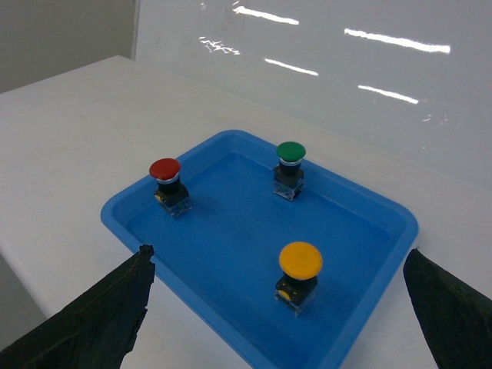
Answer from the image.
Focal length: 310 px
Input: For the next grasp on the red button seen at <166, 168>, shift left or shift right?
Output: Left.
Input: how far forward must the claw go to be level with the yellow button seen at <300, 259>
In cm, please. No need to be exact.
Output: Approx. 13 centimetres.
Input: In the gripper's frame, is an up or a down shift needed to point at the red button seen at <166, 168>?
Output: Down.
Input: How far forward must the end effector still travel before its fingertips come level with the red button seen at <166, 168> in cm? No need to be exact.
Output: Approx. 26 centimetres.
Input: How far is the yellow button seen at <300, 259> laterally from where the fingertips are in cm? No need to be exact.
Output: 3 centimetres to the right.
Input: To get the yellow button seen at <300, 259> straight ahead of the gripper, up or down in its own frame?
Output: Down.
